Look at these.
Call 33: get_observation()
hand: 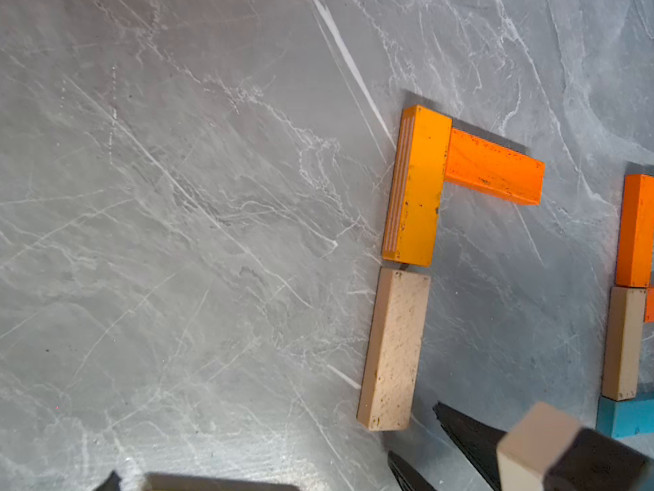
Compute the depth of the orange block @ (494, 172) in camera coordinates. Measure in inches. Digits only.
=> 11.6
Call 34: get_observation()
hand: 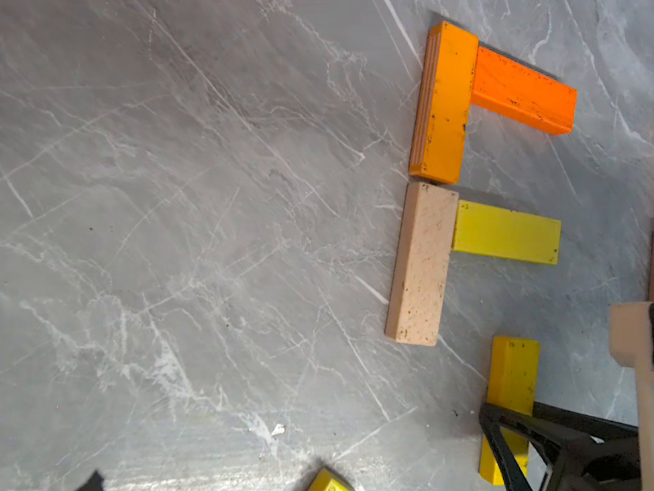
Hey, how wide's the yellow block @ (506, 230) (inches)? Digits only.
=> 1.2
